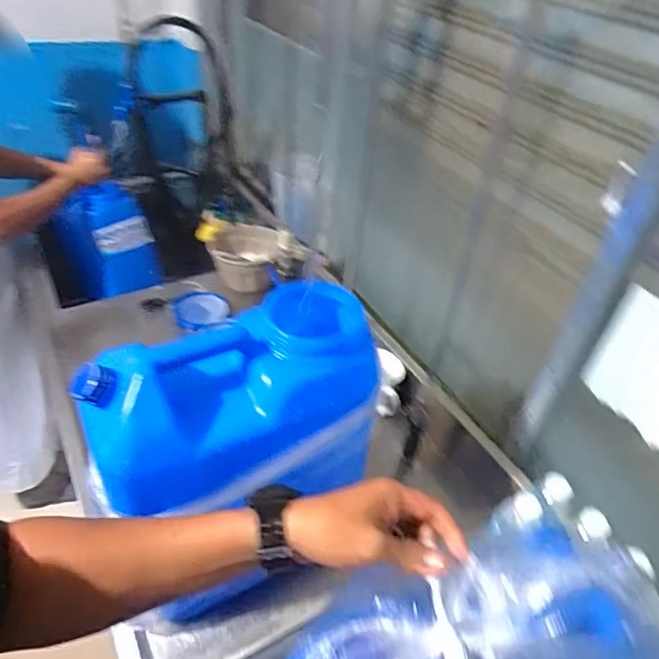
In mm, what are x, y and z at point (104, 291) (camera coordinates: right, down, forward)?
(-551, -93, 1291)

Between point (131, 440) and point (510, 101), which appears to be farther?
point (510, 101)

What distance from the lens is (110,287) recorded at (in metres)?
1.292

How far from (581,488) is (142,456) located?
0.603m

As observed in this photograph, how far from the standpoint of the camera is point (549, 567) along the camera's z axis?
0.399m

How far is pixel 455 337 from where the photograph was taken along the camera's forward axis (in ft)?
3.194

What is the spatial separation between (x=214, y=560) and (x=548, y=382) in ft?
1.768

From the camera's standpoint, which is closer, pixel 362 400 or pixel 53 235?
pixel 362 400

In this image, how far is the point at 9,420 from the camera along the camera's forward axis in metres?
1.493

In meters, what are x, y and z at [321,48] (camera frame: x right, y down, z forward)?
(-0.018, -0.606, 1.137)

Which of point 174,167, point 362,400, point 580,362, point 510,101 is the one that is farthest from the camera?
point 174,167

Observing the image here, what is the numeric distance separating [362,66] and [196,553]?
1.080m

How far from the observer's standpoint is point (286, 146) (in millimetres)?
1457

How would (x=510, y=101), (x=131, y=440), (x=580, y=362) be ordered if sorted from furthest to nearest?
(x=510, y=101), (x=580, y=362), (x=131, y=440)

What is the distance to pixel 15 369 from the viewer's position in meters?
1.462

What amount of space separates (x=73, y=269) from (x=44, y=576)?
0.984 meters

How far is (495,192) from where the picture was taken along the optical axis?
1.095 m

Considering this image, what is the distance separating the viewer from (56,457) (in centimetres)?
154.1

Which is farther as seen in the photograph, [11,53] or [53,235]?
[53,235]

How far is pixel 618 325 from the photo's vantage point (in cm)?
64.7

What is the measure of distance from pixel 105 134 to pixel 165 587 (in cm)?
102.2

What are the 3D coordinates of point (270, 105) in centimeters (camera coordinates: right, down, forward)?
(-16.1, -61.1, 144.0)

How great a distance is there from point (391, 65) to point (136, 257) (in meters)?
0.747
